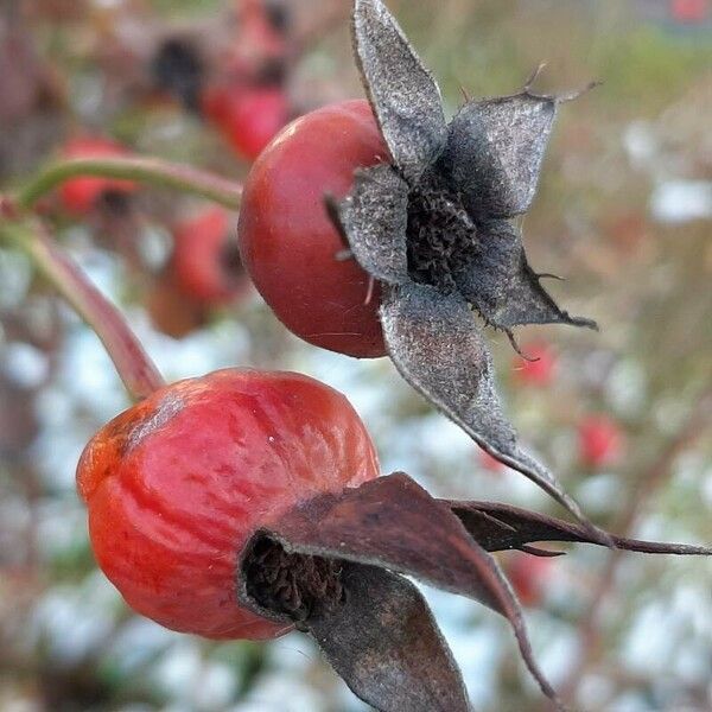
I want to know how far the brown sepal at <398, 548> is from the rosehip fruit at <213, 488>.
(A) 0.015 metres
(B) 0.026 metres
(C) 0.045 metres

A

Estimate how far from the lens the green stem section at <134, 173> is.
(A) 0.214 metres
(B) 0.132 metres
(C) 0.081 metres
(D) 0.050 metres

B

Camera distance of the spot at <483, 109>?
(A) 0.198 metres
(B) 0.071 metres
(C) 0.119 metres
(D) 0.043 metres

C

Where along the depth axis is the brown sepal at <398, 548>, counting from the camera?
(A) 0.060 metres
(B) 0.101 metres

B

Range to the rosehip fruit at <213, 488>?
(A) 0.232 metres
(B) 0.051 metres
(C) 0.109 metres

C

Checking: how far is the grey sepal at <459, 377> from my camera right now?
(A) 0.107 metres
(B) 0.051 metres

A

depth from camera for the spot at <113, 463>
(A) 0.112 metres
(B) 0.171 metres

A

